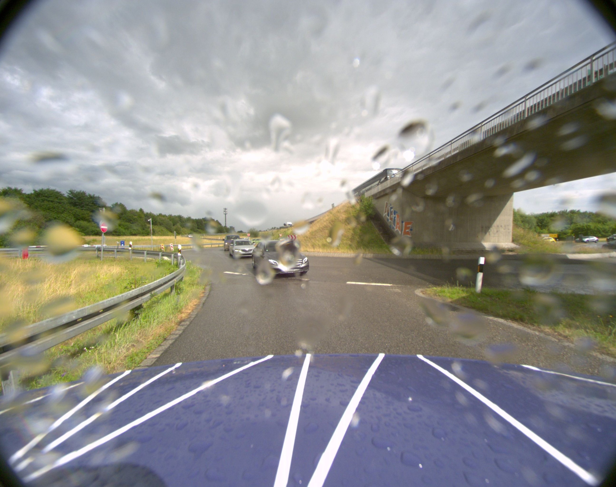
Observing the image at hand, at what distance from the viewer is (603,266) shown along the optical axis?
11.5 metres

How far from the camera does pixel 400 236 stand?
2052 centimetres

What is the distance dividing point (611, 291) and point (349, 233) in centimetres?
1660

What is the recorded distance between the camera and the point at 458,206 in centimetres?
2056

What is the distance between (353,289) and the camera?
23.3ft

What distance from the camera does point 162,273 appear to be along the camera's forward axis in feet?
36.3

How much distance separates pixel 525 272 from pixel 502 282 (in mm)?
3239

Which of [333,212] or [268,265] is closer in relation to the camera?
[268,265]

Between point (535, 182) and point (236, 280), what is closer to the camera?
point (236, 280)

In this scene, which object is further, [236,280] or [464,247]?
[464,247]

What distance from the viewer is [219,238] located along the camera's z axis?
76.8 meters

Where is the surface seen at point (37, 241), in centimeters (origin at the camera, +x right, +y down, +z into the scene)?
(-3995, -60, 3179)

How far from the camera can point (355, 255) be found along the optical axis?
1577 cm

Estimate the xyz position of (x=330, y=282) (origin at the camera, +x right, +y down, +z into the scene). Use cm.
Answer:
(83, 142, 833)

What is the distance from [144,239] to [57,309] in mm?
70233

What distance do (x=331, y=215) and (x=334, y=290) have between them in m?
22.1

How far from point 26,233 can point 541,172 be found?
58573mm

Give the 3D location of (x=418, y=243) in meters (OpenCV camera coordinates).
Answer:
(10.32, -0.26, 20.34)

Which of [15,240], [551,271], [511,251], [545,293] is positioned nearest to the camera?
[545,293]

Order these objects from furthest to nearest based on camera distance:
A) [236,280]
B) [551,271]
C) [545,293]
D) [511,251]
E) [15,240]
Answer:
[15,240] > [511,251] > [551,271] > [236,280] > [545,293]

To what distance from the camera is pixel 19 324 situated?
15.5ft

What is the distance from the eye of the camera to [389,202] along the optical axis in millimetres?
22598

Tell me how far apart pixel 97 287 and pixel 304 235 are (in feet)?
76.5
